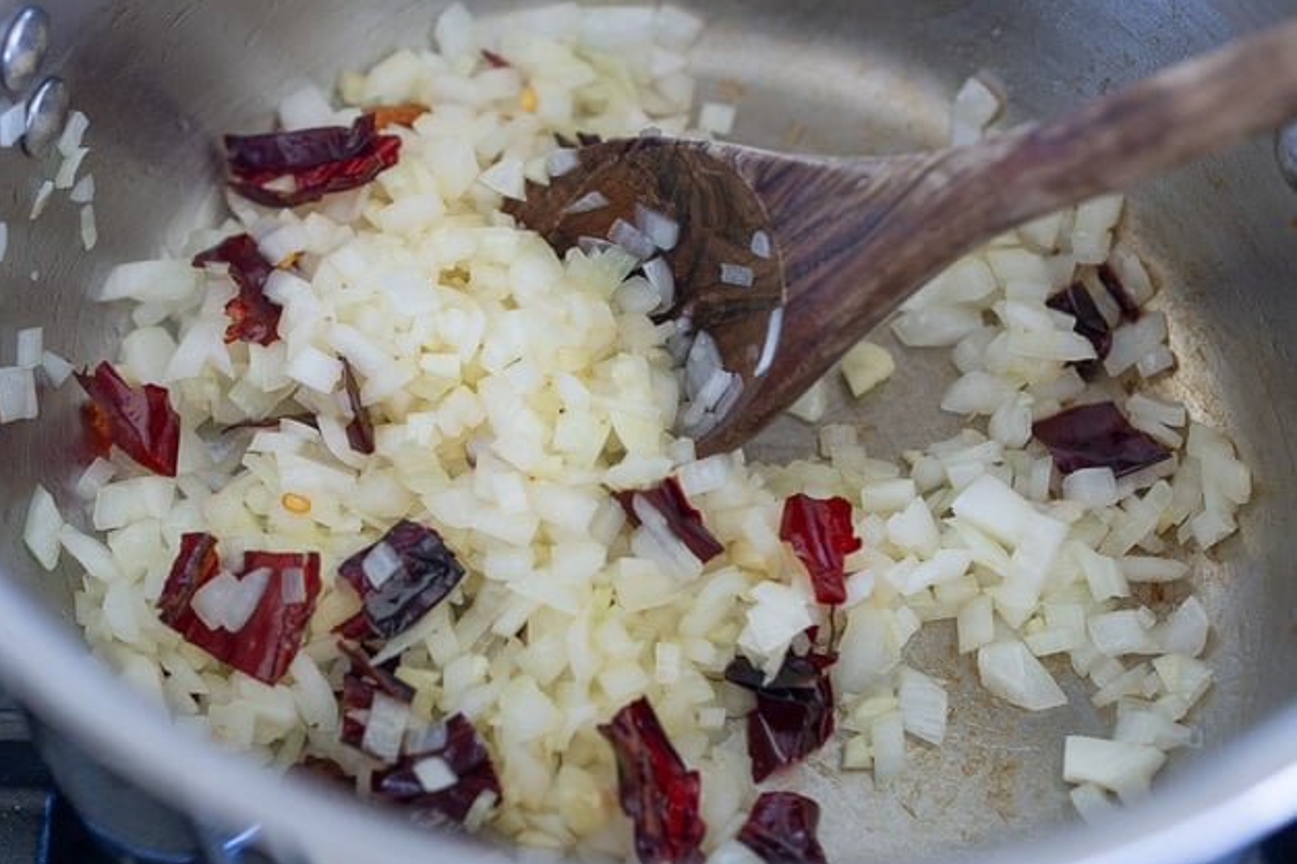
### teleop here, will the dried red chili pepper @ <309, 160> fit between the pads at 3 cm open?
Yes.

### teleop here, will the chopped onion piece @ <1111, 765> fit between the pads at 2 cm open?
Yes.

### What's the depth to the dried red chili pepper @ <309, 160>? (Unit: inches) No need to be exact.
16 in.

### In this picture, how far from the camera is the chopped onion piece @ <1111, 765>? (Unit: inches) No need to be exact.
15 in.

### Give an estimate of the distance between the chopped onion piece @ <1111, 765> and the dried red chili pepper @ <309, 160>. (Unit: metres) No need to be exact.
0.16 m.

